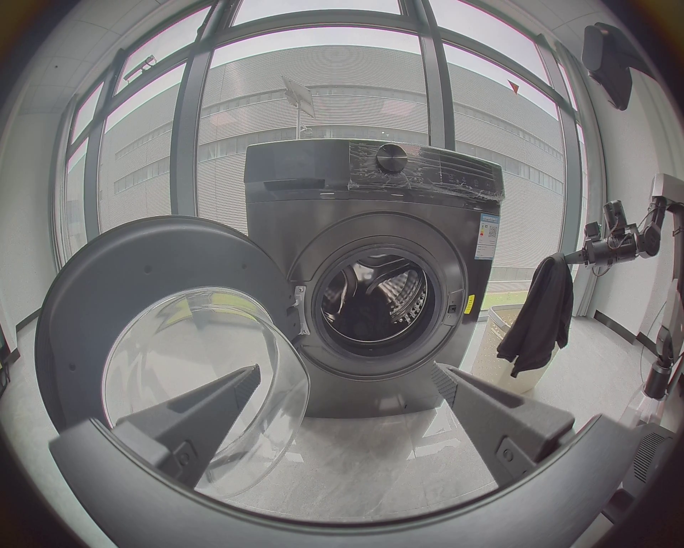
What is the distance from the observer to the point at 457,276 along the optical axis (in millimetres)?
404

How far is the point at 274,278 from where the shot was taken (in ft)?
1.029

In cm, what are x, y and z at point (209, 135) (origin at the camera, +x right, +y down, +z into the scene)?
(-82.8, -86.9, 83.1)

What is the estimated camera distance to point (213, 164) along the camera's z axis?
35.15 inches

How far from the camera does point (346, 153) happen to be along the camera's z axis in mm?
314

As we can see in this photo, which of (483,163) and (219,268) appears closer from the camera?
(219,268)

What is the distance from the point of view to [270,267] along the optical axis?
301 mm

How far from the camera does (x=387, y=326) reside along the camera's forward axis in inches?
22.45

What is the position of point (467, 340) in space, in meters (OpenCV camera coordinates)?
(0.370, 0.198, 0.461)

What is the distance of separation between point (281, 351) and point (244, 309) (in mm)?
82

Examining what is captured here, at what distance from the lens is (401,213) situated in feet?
1.161

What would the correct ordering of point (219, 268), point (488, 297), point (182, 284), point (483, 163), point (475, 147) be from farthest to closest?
1. point (488, 297)
2. point (475, 147)
3. point (483, 163)
4. point (219, 268)
5. point (182, 284)

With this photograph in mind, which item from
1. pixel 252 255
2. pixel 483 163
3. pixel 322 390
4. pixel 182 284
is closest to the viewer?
pixel 182 284

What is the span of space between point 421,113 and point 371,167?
3.199ft

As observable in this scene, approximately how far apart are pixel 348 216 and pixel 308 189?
0.094m

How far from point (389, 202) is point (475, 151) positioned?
1.014 meters

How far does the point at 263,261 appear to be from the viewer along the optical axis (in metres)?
0.284

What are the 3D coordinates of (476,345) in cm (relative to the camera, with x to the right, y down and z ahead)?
(79.5, 42.6, 89.9)

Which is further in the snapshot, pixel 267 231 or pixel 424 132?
pixel 424 132

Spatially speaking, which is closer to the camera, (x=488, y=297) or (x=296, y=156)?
(x=296, y=156)

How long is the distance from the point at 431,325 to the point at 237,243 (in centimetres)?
46.8

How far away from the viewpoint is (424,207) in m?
0.347

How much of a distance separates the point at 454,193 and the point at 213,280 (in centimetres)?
45.2
